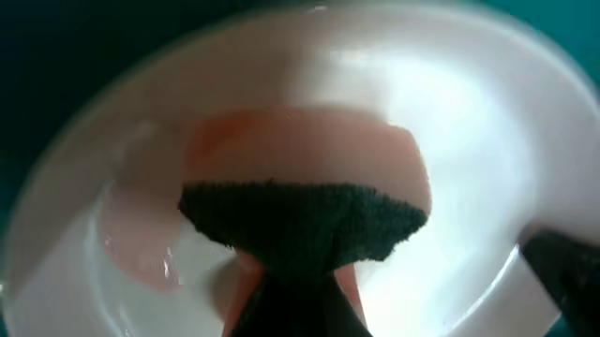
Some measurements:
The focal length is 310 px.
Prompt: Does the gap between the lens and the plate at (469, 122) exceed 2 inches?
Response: yep

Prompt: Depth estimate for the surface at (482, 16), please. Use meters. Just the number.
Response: 0.083

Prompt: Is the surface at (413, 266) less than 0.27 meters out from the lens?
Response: yep

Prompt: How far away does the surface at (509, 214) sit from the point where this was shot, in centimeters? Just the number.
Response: 11.8

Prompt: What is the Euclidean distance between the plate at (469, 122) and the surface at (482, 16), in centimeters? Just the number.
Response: 3.0

